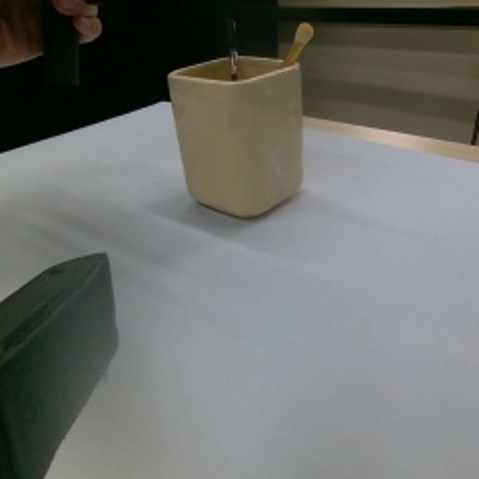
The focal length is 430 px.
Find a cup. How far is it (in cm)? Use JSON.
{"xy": [244, 134], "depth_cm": 31.0}
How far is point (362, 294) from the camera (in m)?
0.267
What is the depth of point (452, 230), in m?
0.322
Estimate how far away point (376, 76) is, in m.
1.527
